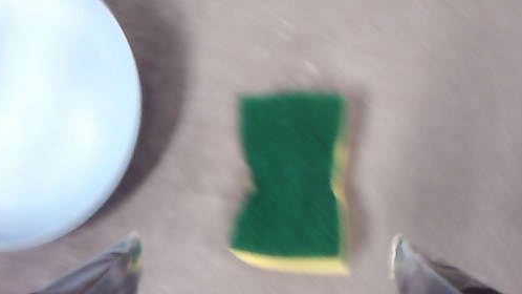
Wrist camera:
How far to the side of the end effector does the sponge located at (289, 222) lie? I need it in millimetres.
right 12 millimetres
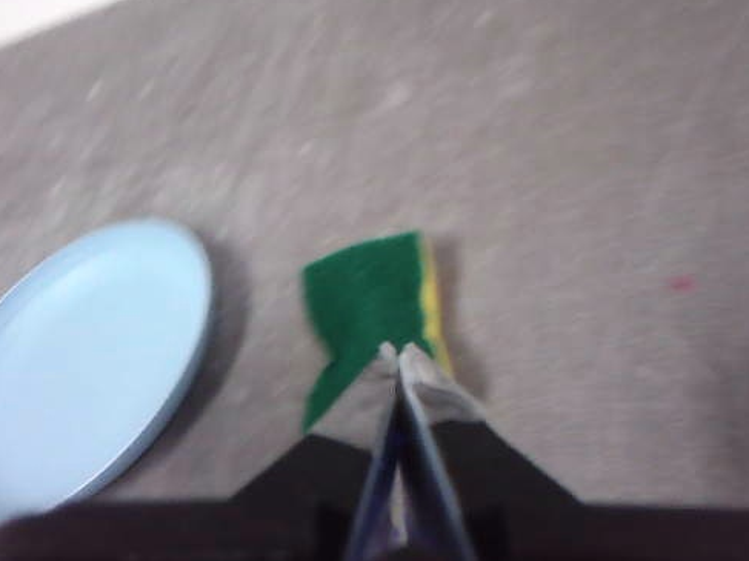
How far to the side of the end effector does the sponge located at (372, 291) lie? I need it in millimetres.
left 13 millimetres
